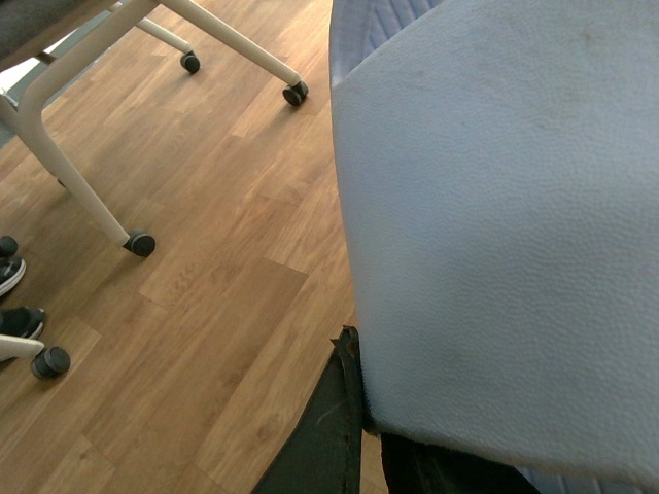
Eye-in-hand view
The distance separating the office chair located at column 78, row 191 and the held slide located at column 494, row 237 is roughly 82.9 cm.
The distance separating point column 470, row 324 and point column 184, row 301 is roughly 79.2 cm.
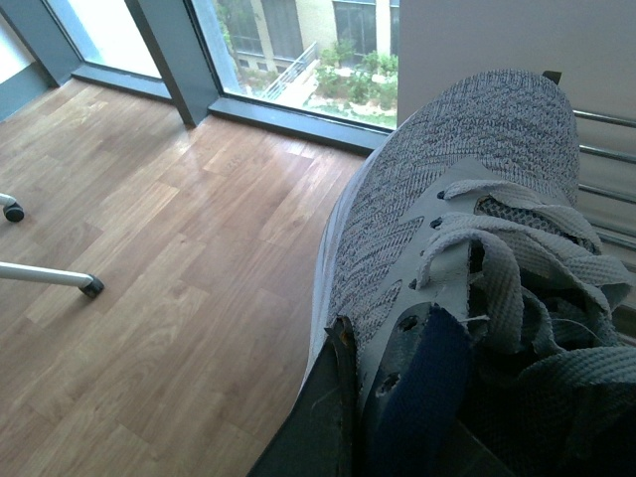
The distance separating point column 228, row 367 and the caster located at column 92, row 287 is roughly 44.5 cm.
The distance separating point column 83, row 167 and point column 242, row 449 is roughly 114.8 cm.
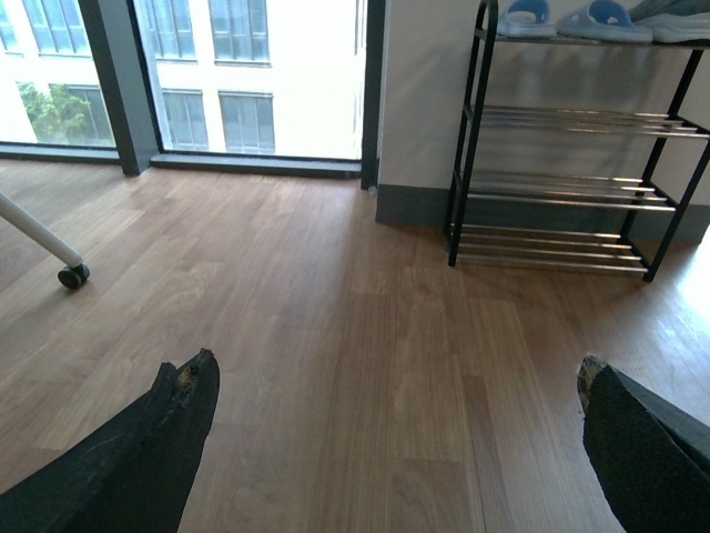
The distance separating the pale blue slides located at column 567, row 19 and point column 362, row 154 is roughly 77.2 cm.
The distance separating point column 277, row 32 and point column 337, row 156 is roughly 48.2 cm.
